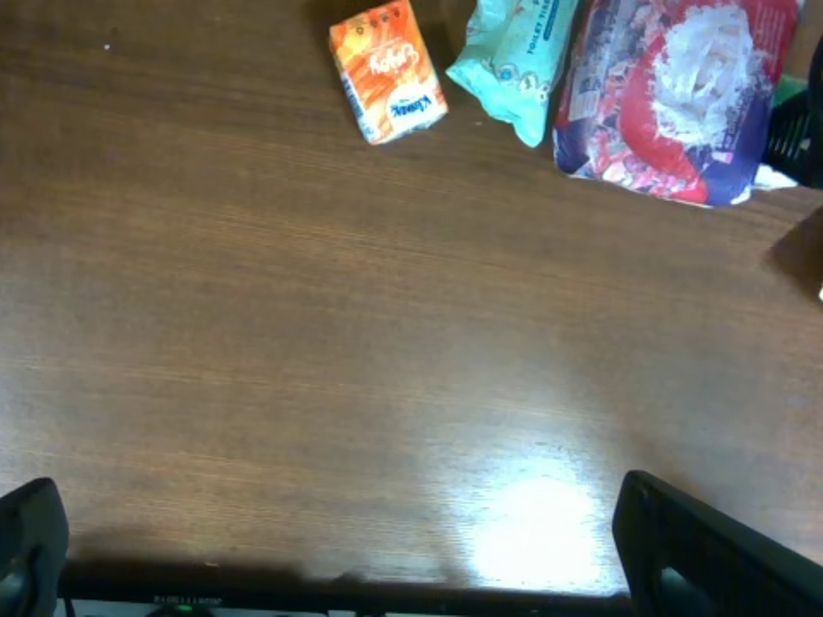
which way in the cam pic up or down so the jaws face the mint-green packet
up
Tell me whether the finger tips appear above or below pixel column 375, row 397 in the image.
below
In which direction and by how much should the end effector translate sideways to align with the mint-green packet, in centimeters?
right 10.0 cm
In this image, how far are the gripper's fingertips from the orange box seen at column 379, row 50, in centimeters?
31.4 cm
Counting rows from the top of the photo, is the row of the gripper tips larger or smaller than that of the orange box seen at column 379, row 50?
larger
